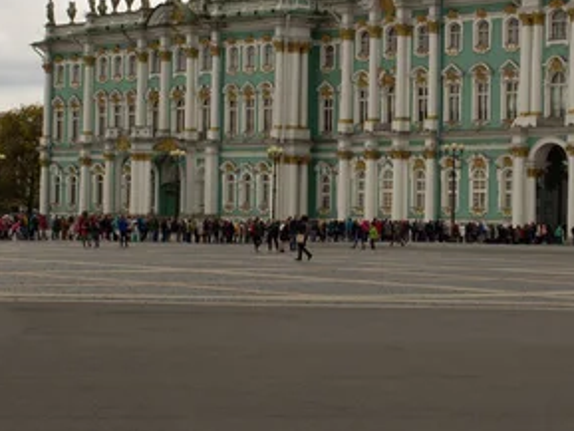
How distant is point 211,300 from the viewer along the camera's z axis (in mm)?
29048

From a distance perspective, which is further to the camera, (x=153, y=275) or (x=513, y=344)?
(x=153, y=275)

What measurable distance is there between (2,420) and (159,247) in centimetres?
5550

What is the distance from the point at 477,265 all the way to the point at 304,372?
107 ft

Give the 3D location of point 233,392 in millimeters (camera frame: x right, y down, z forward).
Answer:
(-565, 1869, 15618)

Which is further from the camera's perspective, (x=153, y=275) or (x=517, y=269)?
(x=517, y=269)

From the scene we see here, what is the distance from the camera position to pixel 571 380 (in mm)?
16777

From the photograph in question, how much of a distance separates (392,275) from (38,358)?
75.1 feet

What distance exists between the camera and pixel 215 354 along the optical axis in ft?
62.9

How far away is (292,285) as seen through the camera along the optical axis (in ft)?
114

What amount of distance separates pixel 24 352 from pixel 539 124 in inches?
2462

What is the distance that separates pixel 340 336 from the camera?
2180 cm

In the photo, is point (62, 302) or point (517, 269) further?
point (517, 269)

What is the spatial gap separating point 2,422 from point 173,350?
612 centimetres

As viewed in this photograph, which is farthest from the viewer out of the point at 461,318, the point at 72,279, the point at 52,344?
the point at 72,279

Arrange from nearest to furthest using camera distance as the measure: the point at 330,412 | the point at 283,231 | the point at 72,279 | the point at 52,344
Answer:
the point at 330,412 < the point at 52,344 < the point at 72,279 < the point at 283,231

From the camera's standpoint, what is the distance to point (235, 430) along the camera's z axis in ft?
43.4

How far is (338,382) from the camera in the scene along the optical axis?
16.5 metres

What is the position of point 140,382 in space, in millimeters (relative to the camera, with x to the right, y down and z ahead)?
(-1611, 1832, 16273)

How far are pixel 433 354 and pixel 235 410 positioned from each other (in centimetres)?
554

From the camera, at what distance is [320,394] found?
1552 centimetres

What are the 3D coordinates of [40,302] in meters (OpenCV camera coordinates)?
(-4.68, 1.66, 28.22)

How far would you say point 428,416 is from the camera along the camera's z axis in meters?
14.1
